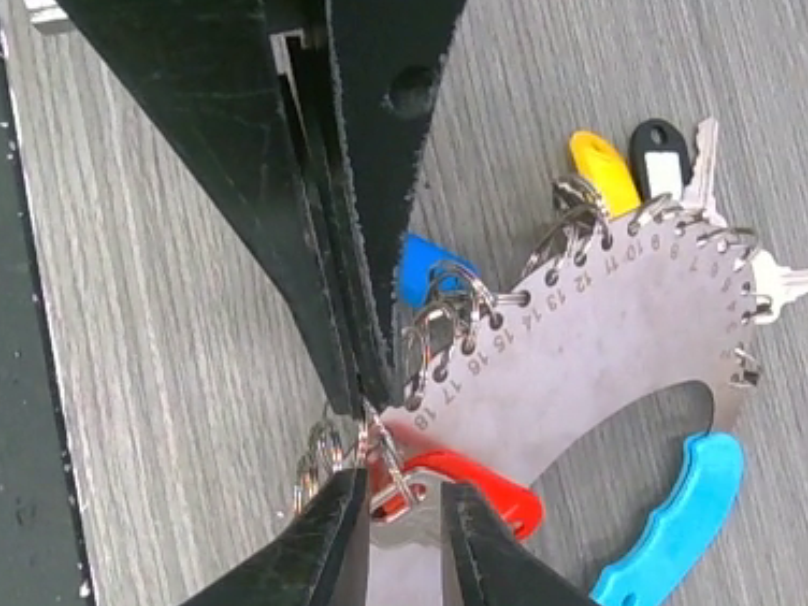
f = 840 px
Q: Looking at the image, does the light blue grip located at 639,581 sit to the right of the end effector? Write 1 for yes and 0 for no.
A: 1
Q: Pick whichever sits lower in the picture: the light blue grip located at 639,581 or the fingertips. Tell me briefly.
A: In the picture, the light blue grip located at 639,581 appears lower than the fingertips.
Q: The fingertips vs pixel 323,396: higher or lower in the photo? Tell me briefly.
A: In the photo, the fingertips appear lower than pixel 323,396.
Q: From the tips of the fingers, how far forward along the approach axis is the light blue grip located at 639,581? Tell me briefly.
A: Roughly 1.5 inches.
